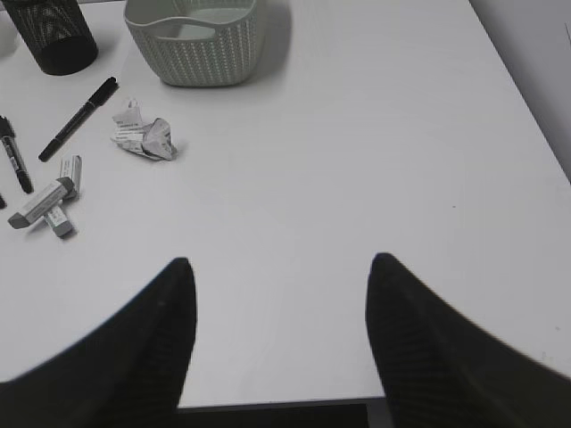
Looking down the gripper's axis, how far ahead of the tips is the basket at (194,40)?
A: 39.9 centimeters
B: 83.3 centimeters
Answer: A: 39.9 centimeters
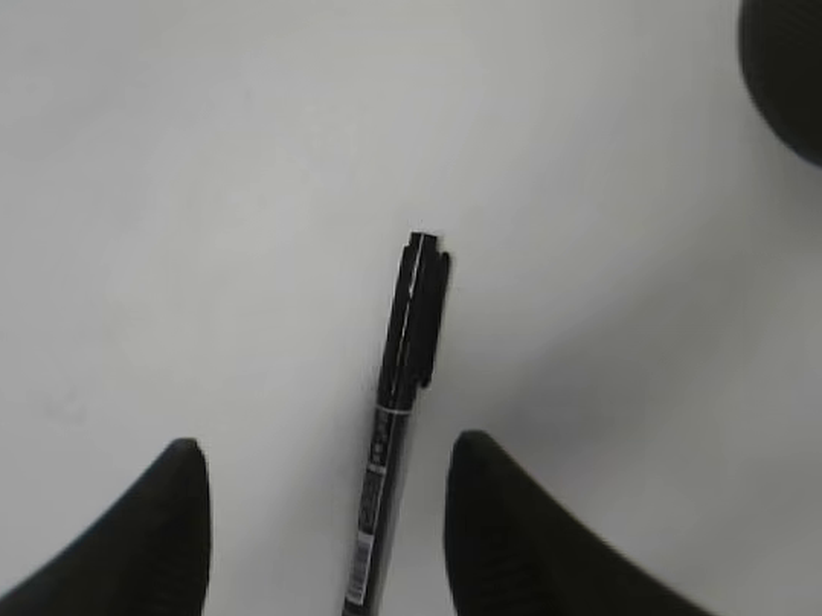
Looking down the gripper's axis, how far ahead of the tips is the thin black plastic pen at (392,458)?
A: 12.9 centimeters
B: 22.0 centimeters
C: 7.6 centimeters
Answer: C: 7.6 centimeters
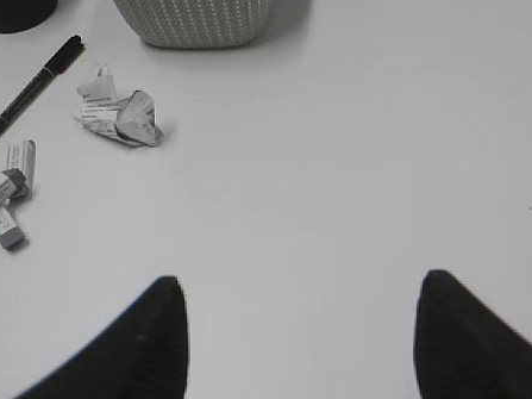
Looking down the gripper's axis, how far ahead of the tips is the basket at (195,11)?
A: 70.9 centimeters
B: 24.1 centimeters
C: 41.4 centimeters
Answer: C: 41.4 centimeters
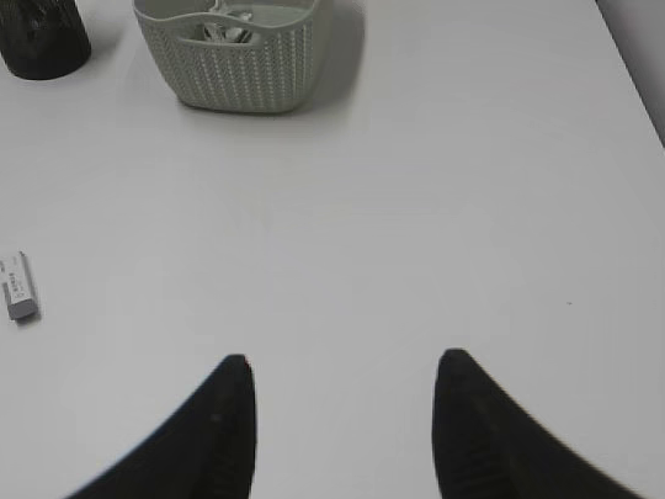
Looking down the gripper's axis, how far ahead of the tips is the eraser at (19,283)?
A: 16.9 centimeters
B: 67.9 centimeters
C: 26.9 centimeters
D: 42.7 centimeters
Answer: C: 26.9 centimeters
